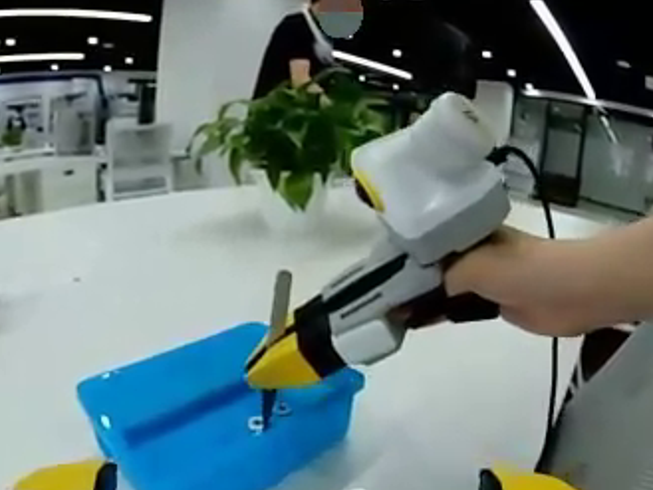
**distance camera the spot at <384, 151>**
0.21 meters

**Where along the depth axis is the container at <181, 445>, counting from the camera?**
0.26 meters

**depth of the spot at <10, 8>**
3.00 meters

**please estimate depth for the spot at <560, 153>**
4.81 meters

**the spot at <395, 375> or the spot at <20, 96> nearer to camera**
the spot at <395, 375>

**I'd like the distance from the camera to the spot at <58, 193>.**
2.24 meters

**Range to the spot at <221, 98>?**
2.95 meters

